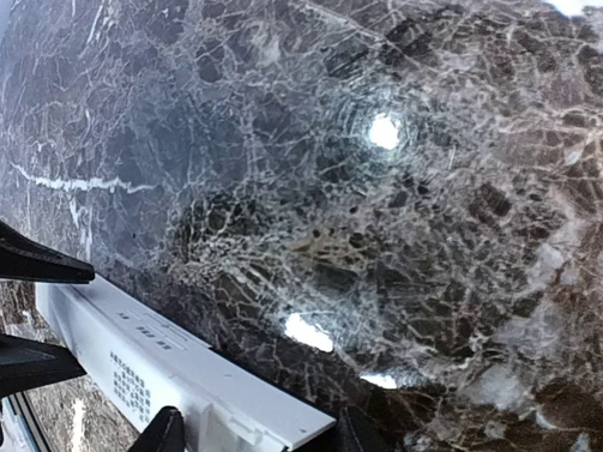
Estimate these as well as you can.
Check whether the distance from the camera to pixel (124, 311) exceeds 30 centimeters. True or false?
False.
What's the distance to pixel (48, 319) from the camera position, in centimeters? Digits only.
16.4
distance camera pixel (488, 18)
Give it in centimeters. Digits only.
7.8
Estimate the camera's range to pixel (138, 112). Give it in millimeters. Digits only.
165
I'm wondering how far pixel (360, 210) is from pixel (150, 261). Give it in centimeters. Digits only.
9.5
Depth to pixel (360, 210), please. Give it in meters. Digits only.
0.099
